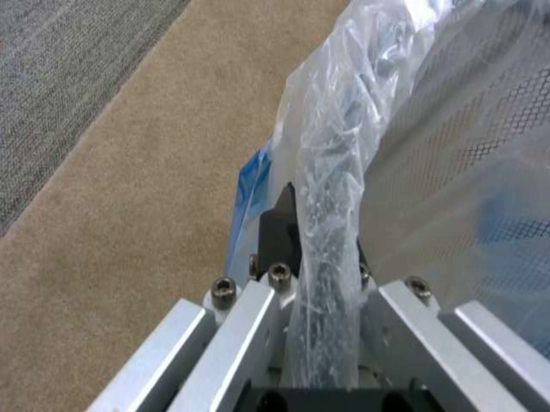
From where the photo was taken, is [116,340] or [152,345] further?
[116,340]

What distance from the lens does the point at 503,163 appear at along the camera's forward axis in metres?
0.19

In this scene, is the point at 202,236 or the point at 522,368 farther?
the point at 202,236

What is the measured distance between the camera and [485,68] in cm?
17.1

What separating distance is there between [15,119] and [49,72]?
0.252ft

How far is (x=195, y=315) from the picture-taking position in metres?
0.08

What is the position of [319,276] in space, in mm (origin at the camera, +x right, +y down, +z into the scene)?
(14, 17, 94)

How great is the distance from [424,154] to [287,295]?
0.16 m

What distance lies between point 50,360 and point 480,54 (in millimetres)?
462

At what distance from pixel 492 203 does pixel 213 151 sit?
0.38 meters

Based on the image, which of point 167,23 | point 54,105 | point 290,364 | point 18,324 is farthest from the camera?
point 167,23

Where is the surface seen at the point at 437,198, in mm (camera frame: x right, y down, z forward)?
(126, -6, 217)

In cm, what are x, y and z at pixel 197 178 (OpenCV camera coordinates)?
(-12.5, -3.5, 43.9)

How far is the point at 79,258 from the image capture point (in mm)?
360

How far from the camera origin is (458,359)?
6.6 centimetres

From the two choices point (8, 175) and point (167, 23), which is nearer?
point (8, 175)

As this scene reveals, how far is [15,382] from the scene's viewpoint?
30.5 centimetres

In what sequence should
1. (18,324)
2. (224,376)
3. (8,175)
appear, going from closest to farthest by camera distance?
(224,376) → (18,324) → (8,175)

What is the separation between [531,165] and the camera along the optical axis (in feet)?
0.58

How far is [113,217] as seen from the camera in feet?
1.27

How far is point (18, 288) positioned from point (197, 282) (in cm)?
21.2

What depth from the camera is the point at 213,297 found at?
3.72 inches

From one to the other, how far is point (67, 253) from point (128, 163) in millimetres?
123
